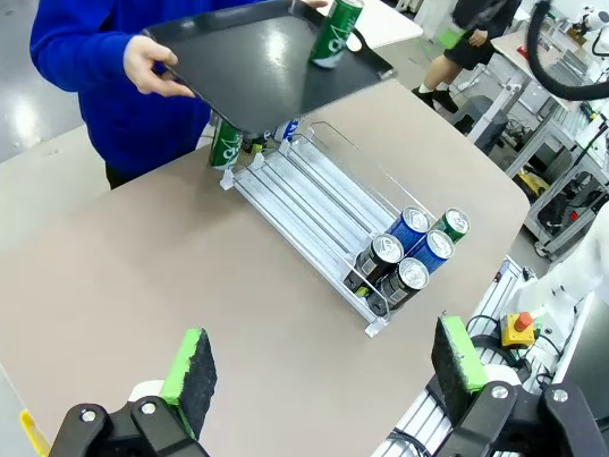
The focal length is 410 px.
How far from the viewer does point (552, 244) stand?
2.248 meters

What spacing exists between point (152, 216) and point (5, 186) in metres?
1.365

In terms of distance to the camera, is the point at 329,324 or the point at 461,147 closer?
the point at 329,324

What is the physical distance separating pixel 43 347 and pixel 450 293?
71.3 centimetres

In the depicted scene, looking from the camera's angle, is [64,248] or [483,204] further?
[483,204]

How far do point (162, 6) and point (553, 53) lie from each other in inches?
90.22

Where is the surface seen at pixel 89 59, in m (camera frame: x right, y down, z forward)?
(-0.320, -0.251, 0.518)

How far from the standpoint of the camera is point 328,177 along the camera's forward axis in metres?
0.822

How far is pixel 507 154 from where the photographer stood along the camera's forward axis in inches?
105.31

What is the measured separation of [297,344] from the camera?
612 millimetres

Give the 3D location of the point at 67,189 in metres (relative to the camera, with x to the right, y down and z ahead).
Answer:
(-1.033, -0.164, 1.584)

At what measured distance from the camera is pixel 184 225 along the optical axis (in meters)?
0.660

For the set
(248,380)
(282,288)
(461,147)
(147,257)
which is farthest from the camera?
(461,147)

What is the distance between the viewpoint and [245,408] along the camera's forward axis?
53.1 cm

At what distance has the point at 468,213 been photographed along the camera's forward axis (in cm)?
92.2

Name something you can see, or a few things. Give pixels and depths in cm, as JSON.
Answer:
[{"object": "table", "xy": [158, 281], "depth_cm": 59.1}]

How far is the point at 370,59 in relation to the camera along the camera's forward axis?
762mm

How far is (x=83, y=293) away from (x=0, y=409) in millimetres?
1016
